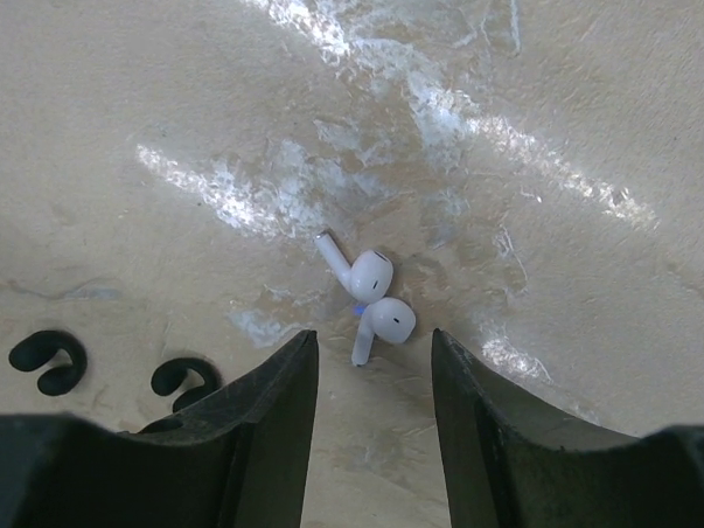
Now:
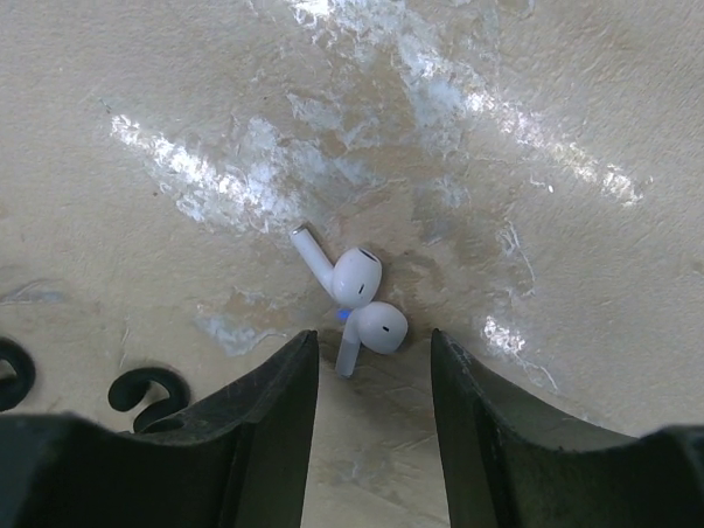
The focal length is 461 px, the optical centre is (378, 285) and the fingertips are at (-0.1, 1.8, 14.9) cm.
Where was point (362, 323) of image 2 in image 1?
[376, 316]
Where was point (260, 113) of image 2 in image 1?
[291, 136]
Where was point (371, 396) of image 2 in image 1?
[383, 385]
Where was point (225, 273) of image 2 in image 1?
[257, 273]
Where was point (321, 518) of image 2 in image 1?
[336, 501]
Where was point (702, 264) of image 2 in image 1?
[675, 265]
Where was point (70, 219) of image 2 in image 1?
[126, 225]
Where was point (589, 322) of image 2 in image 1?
[576, 318]
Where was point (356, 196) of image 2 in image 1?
[371, 206]
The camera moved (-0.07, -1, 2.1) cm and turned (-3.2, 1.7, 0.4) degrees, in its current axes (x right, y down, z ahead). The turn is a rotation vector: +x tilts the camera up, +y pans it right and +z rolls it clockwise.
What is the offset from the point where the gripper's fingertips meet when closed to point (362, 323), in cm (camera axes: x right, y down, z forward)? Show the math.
Same point in image 1: (376, 316)
Lens distortion: small
Corrected for the turn = (376, 316) rotated by (3.2, -1.7, -0.4) degrees = (362, 290)
Parallax in y = 290 - 323 = -33 px
Pixels from centre = 290 - 285 = 5 px
Depth = (focal length * move down - pixels from centre * move ahead) / parallax = (461 * (-1) - 5 * 2.1) / (-33) = (-461 - 10.5) / (-33) = -471.5 / (-33) = 14.3 cm
Right of the camera = (x - centre x) * depth / focal length = (362 - 378) * 14.3 / 461 = -0.5 cm
Down from the camera = (y - centre y) * depth / focal length = (323 - 285) * 14.3 / 461 = 1.2 cm
From the fingertips = (right, down, depth) - fingertips = (-0.5, 1.2, 14.3) - (-0.1, 1.8, 14.9) = (-0.4, -0.6, -0.6) cm
Would the fingertips close on that exact spot? yes
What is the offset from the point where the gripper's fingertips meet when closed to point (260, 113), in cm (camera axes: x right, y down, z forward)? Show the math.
Same point in image 1: (291, 136)
Lens distortion: small
Corrected for the turn = (291, 136) rotated by (3.2, -1.7, -0.4) degrees = (274, 107)
Parallax in x = 274 - 260 = 14 px
Pixels from centre = 274 - 378 = -104 px
Depth = (focal length * move right - pixels from centre * move ahead) / parallax = (461 * (-0.07) - (-104) * 2.1) / 14 = (-32.27 - (-218.4)) / 14 = 186.13 / 14 = 13.3 cm
Right of the camera = (x - centre x) * depth / focal length = (260 - 378) * 13.3 / 461 = -3.4 cm
Down from the camera = (y - centre y) * depth / focal length = (113 - 285) * 13.3 / 461 = -5.0 cm
From the fingertips = (right, down, depth) - fingertips = (-3.4, -5.0, 13.3) - (-0.1, 1.8, 14.9) = (-3.3, -6.8, -1.6) cm
Would the fingertips close on that exact spot? no
